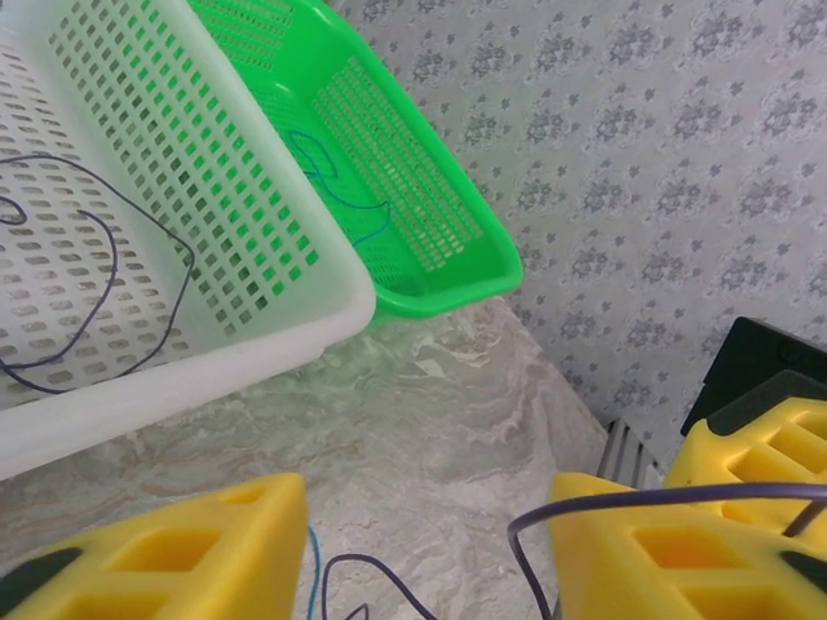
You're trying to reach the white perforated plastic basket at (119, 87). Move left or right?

Left

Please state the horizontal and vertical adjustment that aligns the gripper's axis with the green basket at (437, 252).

1.2 cm to the right / 9.7 cm down

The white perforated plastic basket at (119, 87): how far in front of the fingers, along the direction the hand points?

27.7 cm

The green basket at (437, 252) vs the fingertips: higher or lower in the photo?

Higher

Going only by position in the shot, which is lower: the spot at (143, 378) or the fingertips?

The fingertips

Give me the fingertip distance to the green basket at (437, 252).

43.2 cm

